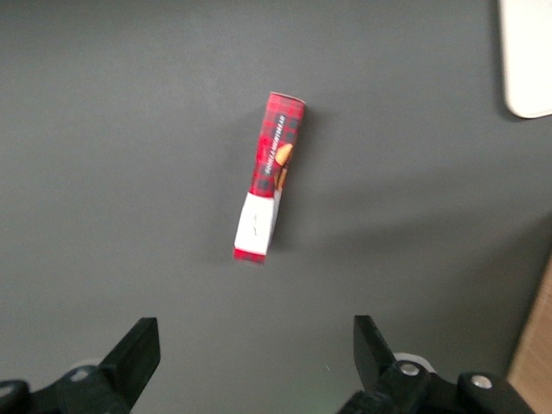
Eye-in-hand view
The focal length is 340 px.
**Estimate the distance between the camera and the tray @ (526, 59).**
The estimated depth of the tray @ (526, 59) from the camera is 17.3 in.

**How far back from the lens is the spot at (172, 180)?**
Along the camera's viewing axis, the spot at (172, 180) is 19.9 in out.

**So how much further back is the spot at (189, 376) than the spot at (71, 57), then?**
The distance from the camera to the spot at (189, 376) exceeds that to the spot at (71, 57) by 5.1 in.

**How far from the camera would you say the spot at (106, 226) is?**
Looking through the camera, the spot at (106, 226) is about 20.8 in away.

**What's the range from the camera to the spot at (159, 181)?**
Relative to the camera, the spot at (159, 181) sits at a depth of 20.0 in.

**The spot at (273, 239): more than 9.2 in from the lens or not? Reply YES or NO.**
YES

